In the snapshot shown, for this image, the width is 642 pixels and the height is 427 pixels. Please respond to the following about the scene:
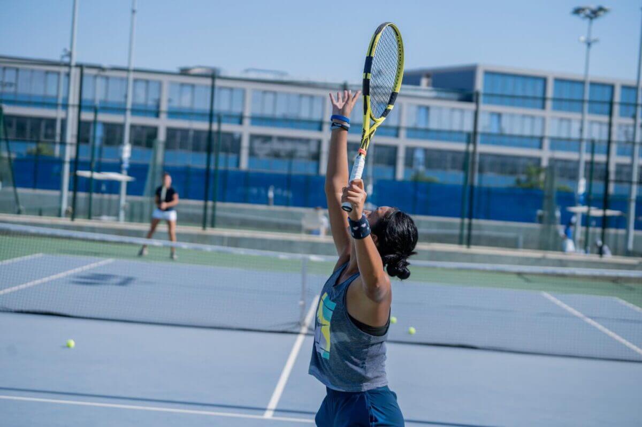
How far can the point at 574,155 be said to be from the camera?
37.3 meters

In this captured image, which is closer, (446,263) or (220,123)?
(446,263)

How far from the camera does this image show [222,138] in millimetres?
21906

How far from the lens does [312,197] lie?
22.4 meters

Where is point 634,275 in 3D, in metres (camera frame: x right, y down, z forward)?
(3.43, 0.68, 8.01)

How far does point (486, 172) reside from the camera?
24.7 meters

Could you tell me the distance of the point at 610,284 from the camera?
14266mm

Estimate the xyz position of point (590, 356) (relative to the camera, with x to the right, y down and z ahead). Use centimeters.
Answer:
(288, 153, 782)

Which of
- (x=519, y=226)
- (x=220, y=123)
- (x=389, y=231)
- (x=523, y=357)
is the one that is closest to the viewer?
(x=389, y=231)

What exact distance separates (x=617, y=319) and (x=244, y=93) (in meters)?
26.7

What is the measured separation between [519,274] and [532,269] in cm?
782

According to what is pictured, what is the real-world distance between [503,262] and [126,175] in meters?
12.5

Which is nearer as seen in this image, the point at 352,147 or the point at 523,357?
the point at 523,357

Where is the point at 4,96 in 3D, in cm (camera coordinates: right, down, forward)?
(-971, -360, 2242)

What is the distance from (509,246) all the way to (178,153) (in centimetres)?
1153

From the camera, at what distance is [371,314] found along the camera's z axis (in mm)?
2621

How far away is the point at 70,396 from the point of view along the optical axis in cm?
539

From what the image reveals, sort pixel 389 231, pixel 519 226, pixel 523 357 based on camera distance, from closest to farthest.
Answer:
1. pixel 389 231
2. pixel 523 357
3. pixel 519 226

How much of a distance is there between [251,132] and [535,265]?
568 inches

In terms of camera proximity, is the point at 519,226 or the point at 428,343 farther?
the point at 519,226

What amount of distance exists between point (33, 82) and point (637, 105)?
723 inches

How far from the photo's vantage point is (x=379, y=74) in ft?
11.9

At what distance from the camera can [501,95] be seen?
56.3ft
